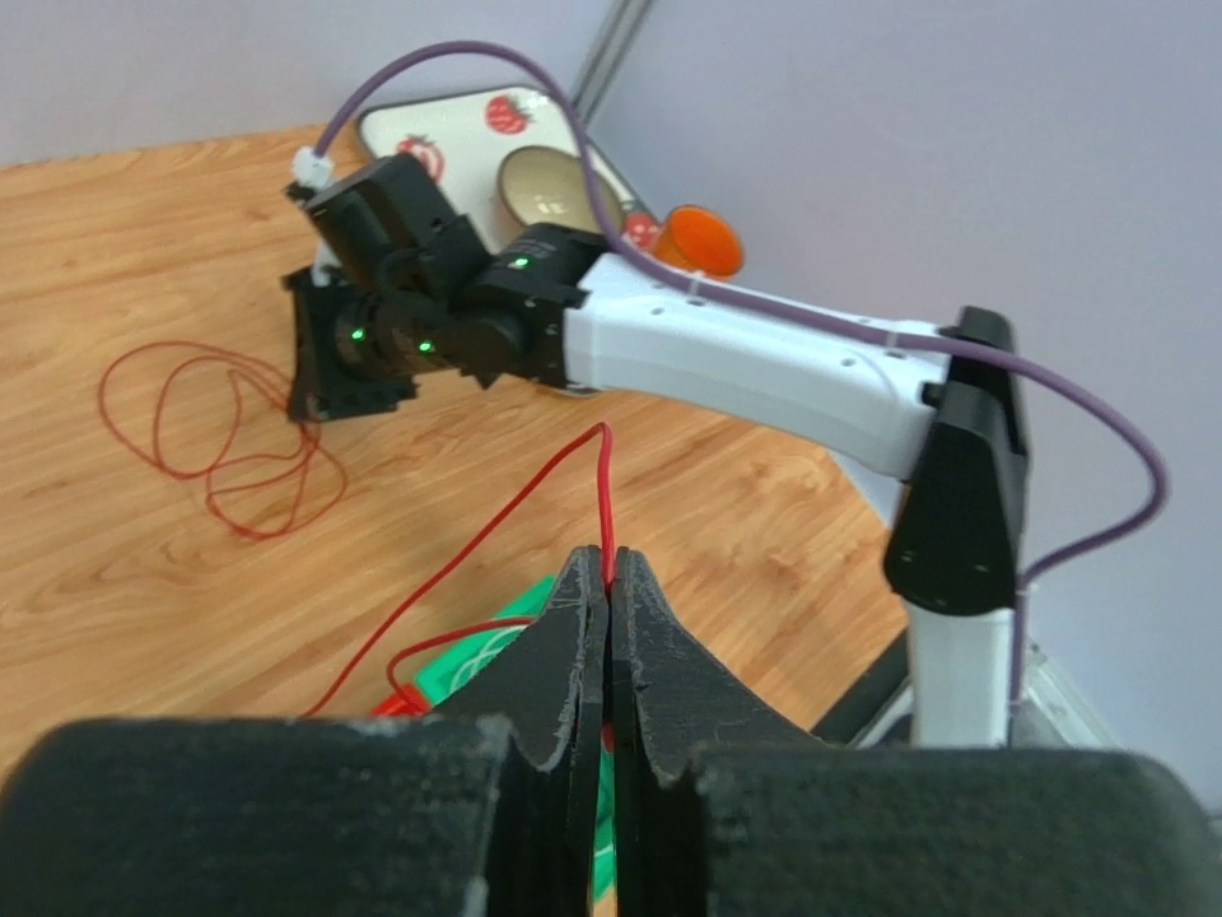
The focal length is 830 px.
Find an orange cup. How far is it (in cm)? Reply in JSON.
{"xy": [695, 246], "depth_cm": 79.8}
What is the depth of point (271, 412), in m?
0.612
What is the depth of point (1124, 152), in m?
0.645
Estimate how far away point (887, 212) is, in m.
0.798
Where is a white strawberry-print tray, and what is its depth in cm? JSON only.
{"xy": [457, 131], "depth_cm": 84.2}
